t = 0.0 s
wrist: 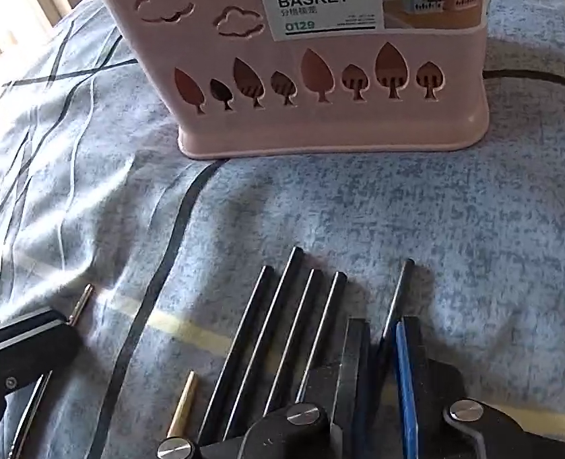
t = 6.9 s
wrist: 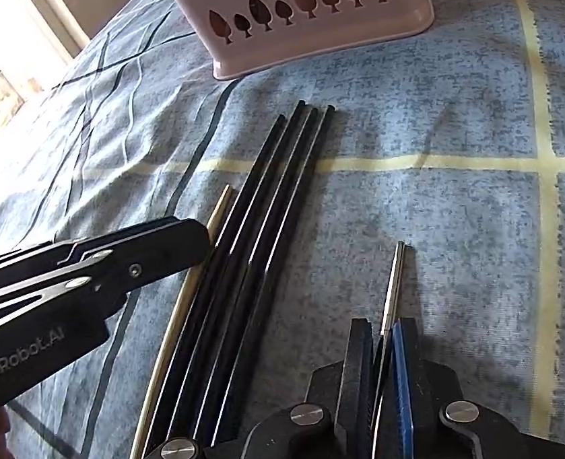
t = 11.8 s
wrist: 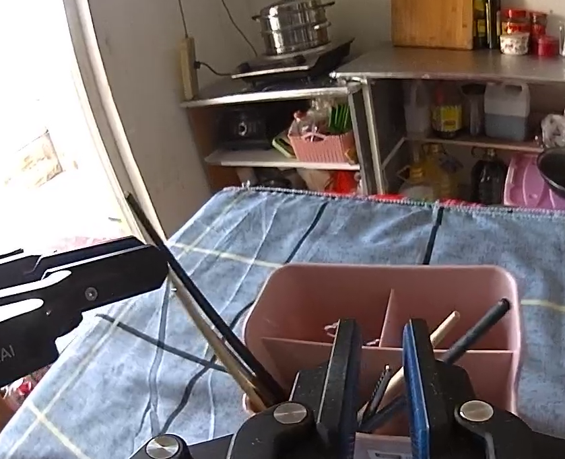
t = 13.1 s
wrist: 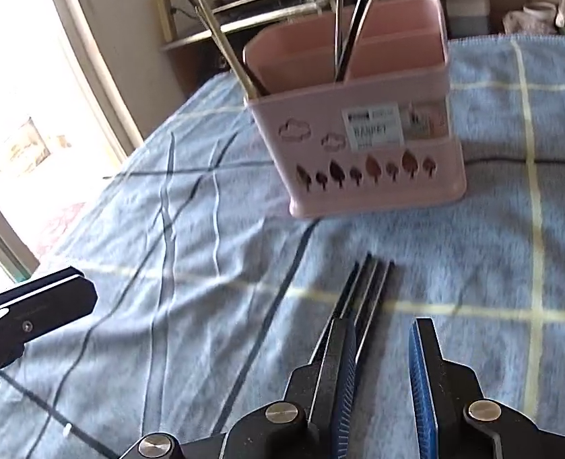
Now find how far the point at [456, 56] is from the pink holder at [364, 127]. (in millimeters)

316 millimeters.

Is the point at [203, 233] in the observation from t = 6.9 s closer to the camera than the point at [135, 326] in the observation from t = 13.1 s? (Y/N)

Y.

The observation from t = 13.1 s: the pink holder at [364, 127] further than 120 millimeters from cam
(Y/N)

Y.

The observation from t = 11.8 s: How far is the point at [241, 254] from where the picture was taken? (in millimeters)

538 millimeters.

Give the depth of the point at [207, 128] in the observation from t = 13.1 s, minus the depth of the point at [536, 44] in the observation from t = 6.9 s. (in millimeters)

412 millimeters.

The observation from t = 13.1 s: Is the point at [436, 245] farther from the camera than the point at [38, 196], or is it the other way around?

The point at [38, 196].

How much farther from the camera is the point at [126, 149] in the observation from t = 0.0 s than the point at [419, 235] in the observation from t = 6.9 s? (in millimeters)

75 millimeters.

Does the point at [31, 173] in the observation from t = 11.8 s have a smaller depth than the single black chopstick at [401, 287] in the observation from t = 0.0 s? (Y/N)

N.

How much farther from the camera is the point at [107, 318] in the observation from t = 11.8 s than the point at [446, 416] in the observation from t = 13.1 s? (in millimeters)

423 millimeters.

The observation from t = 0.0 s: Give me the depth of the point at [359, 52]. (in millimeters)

133 millimeters.

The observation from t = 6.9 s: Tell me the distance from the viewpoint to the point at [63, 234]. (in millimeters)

242 millimeters.

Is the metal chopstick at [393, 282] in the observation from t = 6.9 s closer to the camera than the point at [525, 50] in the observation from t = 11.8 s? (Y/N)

Y.

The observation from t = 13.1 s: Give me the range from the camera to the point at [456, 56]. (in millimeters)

486 millimeters.

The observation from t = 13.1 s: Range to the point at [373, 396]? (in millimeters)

208 millimeters.

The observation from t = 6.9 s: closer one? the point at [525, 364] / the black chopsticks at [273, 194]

The point at [525, 364].

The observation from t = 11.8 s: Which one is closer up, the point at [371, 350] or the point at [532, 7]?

The point at [371, 350].

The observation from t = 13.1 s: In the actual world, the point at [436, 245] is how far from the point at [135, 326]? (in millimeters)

242 millimeters.

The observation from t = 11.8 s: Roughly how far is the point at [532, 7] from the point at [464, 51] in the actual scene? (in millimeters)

313 millimeters.

